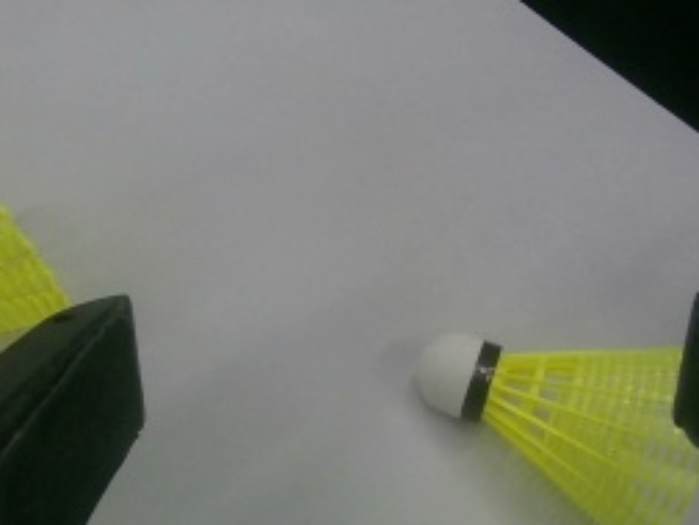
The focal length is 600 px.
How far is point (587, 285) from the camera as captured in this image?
26.1 centimetres

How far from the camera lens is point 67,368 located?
0.071 meters

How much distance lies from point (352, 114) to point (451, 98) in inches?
2.60

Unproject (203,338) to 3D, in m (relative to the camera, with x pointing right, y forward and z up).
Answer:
(-0.047, 0.192, -0.025)

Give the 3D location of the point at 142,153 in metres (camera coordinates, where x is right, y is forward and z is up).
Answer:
(-0.082, 0.237, 0.043)

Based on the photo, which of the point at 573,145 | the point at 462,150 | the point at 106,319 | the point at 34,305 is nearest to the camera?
the point at 106,319

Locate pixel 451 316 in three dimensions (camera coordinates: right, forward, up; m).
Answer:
(0.039, 0.228, -0.021)

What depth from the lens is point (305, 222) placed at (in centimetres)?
23.8

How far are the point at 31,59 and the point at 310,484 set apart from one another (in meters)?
0.210

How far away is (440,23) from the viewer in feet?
1.247

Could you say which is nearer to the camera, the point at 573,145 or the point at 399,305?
the point at 399,305

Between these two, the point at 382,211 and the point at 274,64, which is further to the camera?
the point at 274,64

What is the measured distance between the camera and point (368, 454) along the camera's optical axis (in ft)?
0.597

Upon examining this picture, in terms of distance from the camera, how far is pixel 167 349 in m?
0.186

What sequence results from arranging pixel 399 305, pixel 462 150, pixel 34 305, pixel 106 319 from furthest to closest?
pixel 462 150 → pixel 399 305 → pixel 34 305 → pixel 106 319

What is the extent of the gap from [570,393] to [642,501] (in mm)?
33

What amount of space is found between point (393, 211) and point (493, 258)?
0.047 m

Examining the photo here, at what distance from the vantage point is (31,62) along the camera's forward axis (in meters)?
0.252

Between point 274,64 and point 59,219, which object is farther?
point 274,64

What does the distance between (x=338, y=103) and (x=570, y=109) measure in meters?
0.147

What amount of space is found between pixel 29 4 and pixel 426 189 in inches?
7.90

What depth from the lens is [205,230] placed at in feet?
0.726

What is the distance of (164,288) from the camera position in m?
0.200
